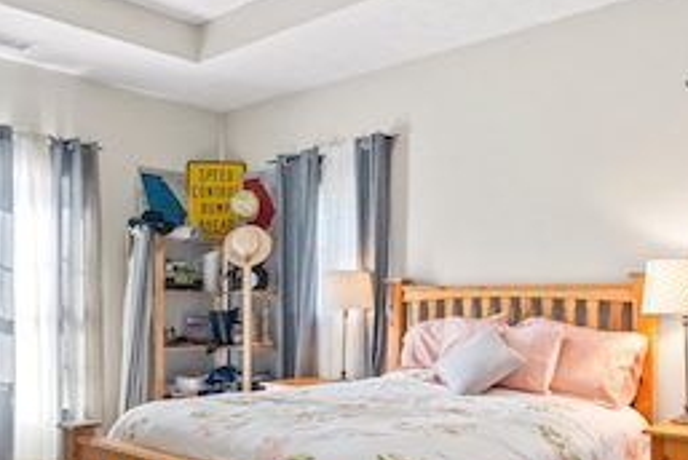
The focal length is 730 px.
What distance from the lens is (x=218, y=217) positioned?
16.8 feet

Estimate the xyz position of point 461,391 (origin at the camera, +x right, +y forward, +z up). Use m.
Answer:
(0.52, 3.19, -0.73)

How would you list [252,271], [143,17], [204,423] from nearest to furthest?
[204,423] → [143,17] → [252,271]

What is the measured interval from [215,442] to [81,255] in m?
2.60

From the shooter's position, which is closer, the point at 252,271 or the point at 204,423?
the point at 204,423

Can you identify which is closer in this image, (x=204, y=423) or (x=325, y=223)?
(x=204, y=423)

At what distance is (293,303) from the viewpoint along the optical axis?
4853 millimetres

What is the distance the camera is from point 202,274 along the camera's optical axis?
5.17m

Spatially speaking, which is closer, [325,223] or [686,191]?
[686,191]

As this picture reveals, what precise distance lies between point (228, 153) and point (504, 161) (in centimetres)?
234

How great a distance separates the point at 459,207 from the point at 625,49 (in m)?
1.14

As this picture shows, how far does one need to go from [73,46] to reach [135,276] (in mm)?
1412

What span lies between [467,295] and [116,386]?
7.79 ft

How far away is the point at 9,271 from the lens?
4172 mm

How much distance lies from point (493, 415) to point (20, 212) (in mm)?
3044

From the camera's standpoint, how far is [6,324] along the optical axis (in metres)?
4.12

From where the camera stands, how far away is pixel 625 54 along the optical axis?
11.6 ft

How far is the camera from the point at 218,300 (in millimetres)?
5249

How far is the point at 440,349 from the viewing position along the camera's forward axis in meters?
3.68

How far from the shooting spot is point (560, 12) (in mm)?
3711

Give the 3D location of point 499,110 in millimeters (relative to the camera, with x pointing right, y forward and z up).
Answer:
(828, 3998, 615)

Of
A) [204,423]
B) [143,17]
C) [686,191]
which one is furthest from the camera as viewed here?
[143,17]

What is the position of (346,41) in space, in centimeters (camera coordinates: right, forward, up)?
(1, 409, 100)
